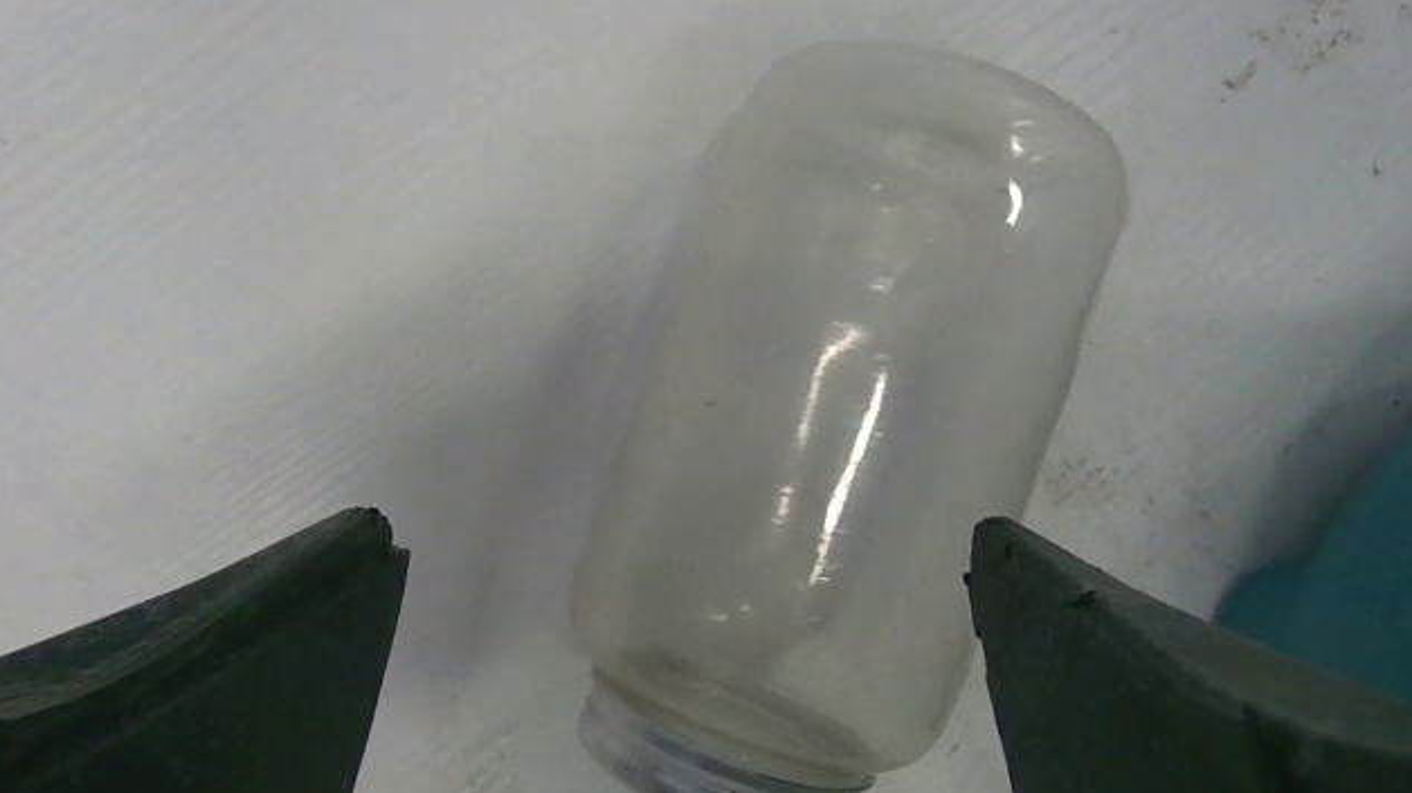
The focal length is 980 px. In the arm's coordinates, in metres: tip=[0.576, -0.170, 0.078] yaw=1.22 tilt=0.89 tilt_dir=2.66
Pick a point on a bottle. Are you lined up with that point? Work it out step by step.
Bottle: pixel (904, 210)
Where the gripper would land if lowered straight down: (647, 499)
Gap right in the picture ≈ 0.057 m
Gap up in the picture ≈ 0.063 m
Picture right, in the arm's axes = (cos(yaw), sin(yaw)) = (cos(1.22), sin(1.22)) = (0.344, 0.939)
Picture up, in the arm's axes = (-sin(yaw), cos(yaw)) = (-0.939, 0.344)
Move = gap right * picture right + gap up * picture up = 0.057 * (0.344, 0.939) + 0.063 * (-0.939, 0.344) = (-0.040, 0.075) m
Target = tip + move = (0.576, -0.170) + (-0.040, 0.075) = (0.536, -0.095) m
Distance to move = sqrt((-0.040)^2 + 0.075^2) = 0.085 m
Lined up (within 0.02 m)? 0.085 >= 0.02, so no
